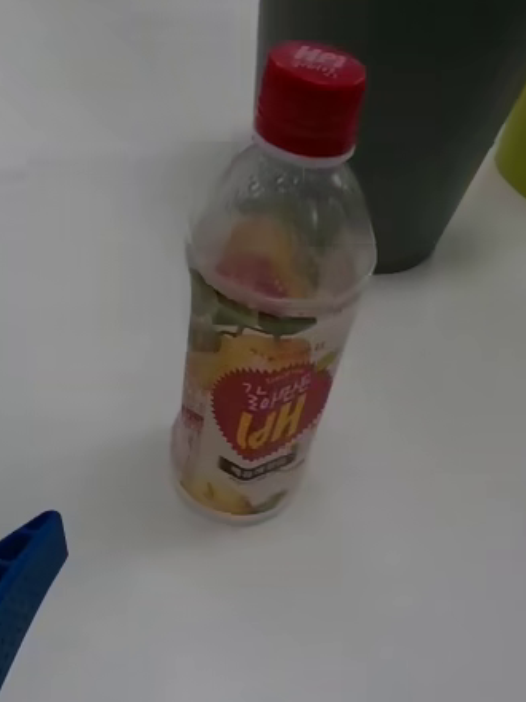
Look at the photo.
Depth of the point at (384, 190) from the viewer? Round it. Approximately 40 cm
The gray bin at (412, 35) and the plastic bottle at (270, 300): which one is nearer to the camera? The plastic bottle
Give me the depth of the point at (482, 295). Round it. Approximately 46 cm
Would the point at (123, 257) be more than 70 cm from the camera in this shot? Write 1 for yes and 0 for no. 0
At what distance from the camera does the point at (335, 365) appear? Round it. Approximately 25 cm
Nearer to camera: the point at (289, 124), or the point at (241, 379)? The point at (289, 124)
Give me the range from the camera to the point at (104, 88). Round it. Approximately 58 cm
